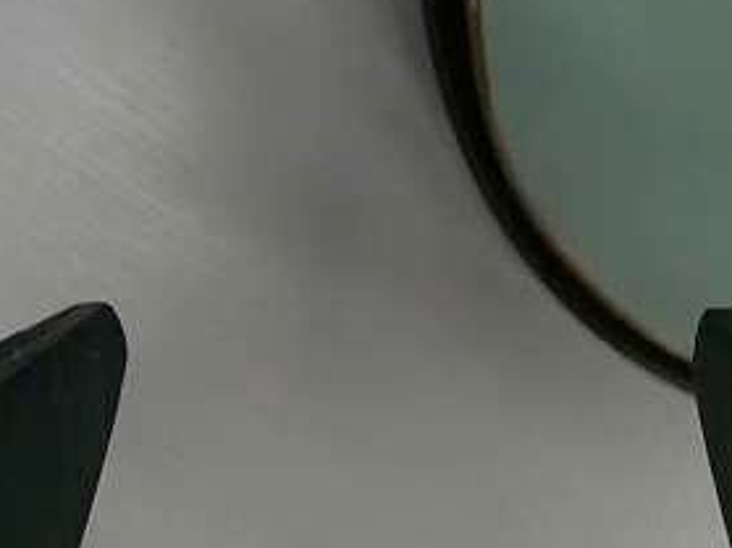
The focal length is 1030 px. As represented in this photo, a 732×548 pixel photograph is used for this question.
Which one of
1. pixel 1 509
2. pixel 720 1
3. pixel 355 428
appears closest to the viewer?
pixel 1 509

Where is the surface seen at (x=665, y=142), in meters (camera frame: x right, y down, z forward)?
(0.064, -0.028, 0.215)

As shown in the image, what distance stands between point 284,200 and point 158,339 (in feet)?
0.149

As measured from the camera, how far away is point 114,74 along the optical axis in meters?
0.226

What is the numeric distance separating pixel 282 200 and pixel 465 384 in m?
0.064

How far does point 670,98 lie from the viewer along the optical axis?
21.1cm

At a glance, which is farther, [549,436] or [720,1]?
[549,436]

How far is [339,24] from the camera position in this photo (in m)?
0.223

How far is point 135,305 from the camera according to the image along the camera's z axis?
24.4cm

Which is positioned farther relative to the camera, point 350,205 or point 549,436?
point 549,436

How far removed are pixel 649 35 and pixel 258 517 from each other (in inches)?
5.94

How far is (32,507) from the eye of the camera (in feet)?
0.405

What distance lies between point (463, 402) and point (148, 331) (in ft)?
0.254

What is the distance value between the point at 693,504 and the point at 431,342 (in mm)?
84

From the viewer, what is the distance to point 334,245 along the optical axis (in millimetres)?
240

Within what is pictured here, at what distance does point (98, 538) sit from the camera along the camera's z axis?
0.265 metres

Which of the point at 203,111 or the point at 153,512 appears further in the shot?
the point at 153,512

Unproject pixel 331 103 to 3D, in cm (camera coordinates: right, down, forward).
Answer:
(-0.7, -3.8, 22.9)

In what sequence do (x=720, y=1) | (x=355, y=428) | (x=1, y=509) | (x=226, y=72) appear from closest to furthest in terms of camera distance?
(x=1, y=509), (x=720, y=1), (x=226, y=72), (x=355, y=428)

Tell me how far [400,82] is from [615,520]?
0.127 metres

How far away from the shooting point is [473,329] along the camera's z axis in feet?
0.813

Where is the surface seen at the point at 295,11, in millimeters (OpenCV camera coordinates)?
(-15, -57, 222)

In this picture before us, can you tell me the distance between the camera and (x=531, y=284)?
24.4 cm
